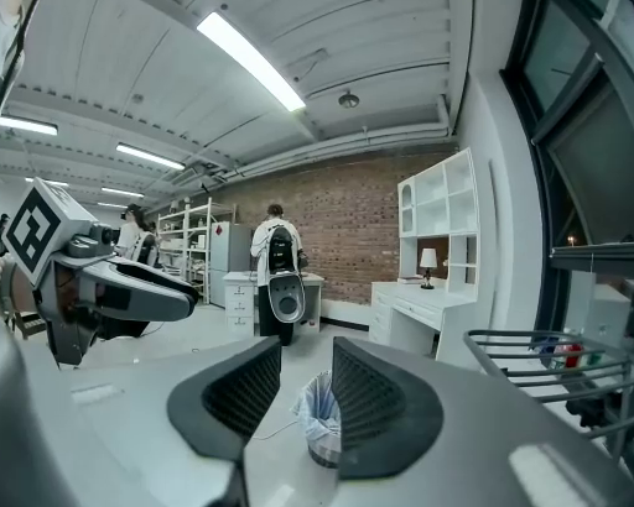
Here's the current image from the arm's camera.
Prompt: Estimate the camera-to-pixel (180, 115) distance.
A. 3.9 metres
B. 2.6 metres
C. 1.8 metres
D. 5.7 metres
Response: C

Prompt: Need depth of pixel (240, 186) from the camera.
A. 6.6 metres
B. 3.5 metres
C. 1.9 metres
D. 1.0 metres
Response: B

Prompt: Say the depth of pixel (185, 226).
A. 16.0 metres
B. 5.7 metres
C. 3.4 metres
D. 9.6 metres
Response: C

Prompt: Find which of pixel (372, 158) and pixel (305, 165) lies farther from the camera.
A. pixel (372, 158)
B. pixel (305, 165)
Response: B

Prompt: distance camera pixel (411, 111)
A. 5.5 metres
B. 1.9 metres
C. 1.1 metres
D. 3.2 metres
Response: B

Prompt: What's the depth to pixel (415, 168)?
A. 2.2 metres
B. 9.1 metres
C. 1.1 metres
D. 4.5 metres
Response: A

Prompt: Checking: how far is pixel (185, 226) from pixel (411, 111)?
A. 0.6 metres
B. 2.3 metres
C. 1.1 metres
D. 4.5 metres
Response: D

